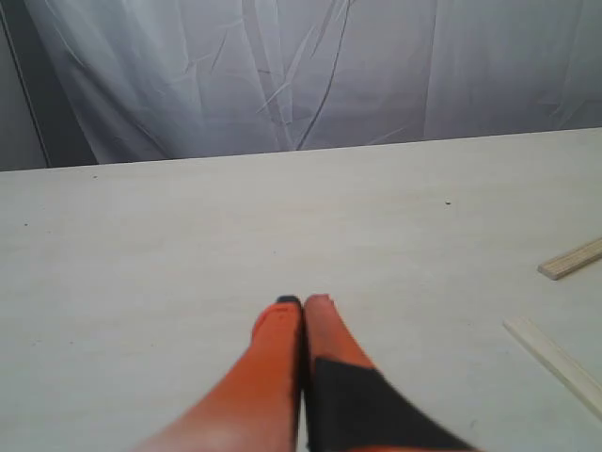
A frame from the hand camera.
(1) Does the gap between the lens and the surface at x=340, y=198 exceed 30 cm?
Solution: Yep.
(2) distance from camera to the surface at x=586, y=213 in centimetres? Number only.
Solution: 53.5
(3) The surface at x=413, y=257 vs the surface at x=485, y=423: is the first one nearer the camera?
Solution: Nope.
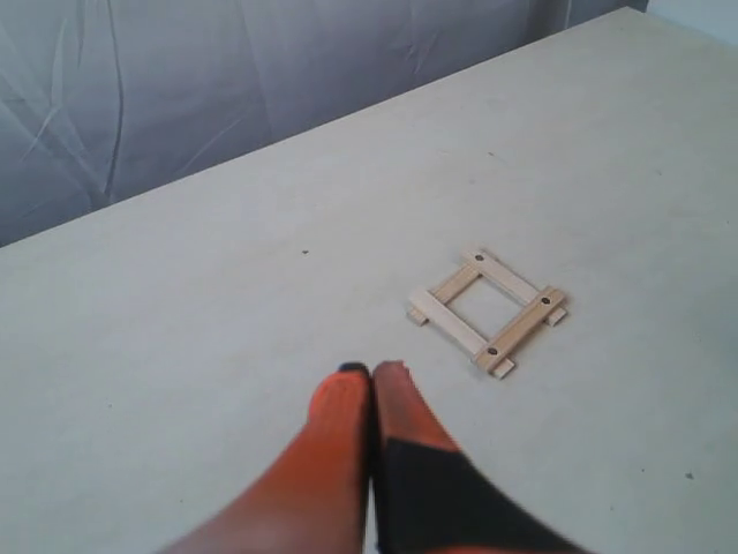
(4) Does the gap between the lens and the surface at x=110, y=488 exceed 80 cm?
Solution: Nope.
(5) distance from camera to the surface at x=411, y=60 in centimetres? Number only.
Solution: 91.1
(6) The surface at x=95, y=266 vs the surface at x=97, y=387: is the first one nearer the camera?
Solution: Nope.
